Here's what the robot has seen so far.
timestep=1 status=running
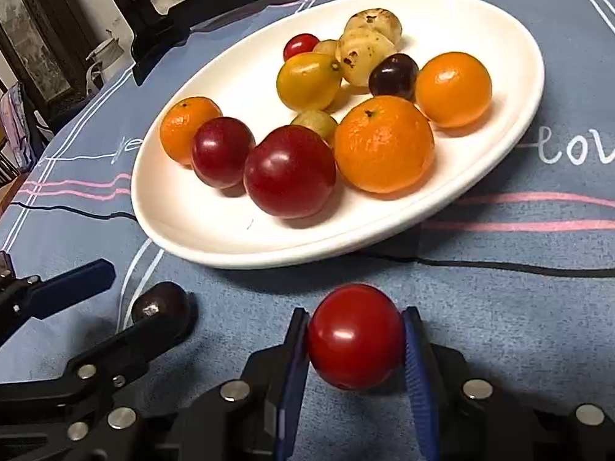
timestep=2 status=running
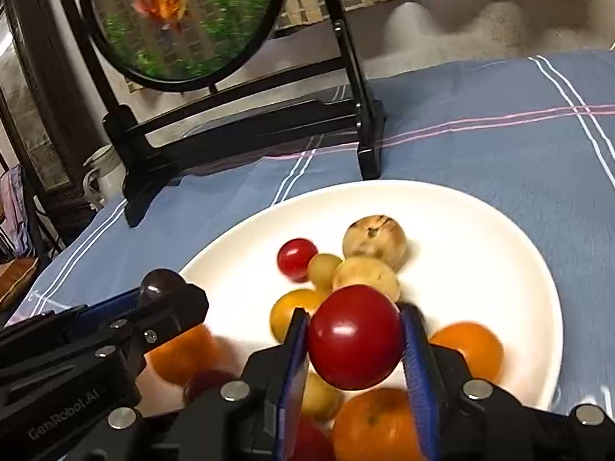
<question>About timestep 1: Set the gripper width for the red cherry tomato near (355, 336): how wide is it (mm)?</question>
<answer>28 mm.</answer>
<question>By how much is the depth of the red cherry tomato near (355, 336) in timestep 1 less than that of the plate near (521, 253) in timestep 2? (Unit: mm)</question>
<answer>90 mm.</answer>
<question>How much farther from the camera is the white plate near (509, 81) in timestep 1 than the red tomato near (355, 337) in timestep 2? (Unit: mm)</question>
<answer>77 mm.</answer>
